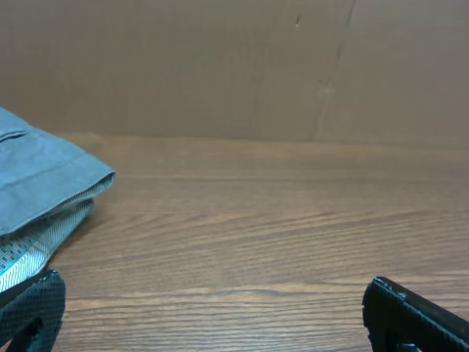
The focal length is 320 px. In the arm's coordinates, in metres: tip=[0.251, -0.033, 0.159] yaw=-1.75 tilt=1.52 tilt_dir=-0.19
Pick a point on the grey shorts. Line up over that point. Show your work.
Grey shorts: at (2, 184)
Spot straight below the gripper: below the image
Error right in the image ~ -0.172 m
Error up in the image ~ 0.163 m
Image right, in the arm's axes = (cos(yaw), sin(yaw)) = (cos(-1.75), sin(-1.75)) = (-0.178, -0.984)
Image up, in the arm's axes = (-sin(yaw), cos(yaw)) = (0.984, -0.178)
Move = error right * image right + error up * image up = -0.172 * (-0.178, -0.984) + 0.163 * (0.984, -0.178) = (0.191, 0.140) m
Goal = tip + move = (0.251, -0.033) + (0.191, 0.140) = (0.442, 0.107) m
Distance to move = sqrt(0.191**2 + 0.140**2) = 0.237 m
Lined up before moving (within 0.02 m)? 0.237 >= 0.02, so no
